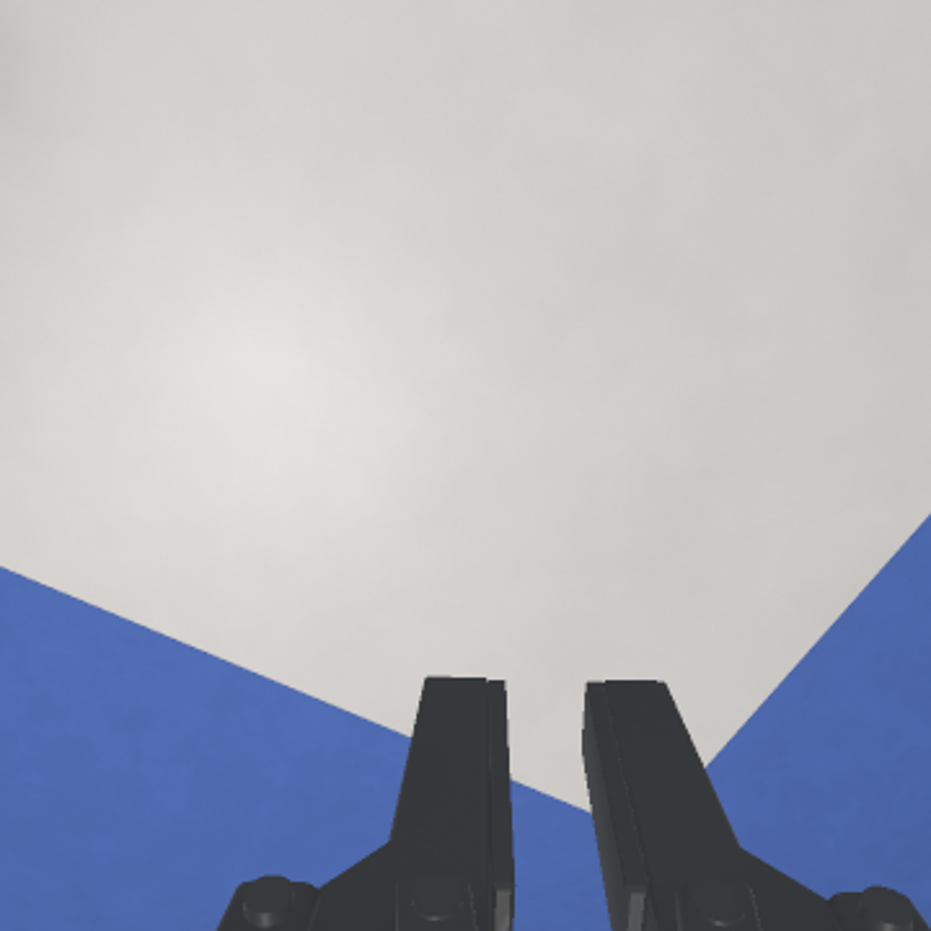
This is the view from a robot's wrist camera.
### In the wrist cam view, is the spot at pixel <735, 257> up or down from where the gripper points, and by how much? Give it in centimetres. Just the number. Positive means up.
+3.4

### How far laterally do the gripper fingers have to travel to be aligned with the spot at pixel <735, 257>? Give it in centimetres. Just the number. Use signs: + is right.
+8.3

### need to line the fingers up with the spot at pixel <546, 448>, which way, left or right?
right

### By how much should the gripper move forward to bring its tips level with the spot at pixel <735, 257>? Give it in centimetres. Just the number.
23.0

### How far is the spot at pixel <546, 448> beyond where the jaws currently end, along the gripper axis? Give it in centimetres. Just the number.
23.1

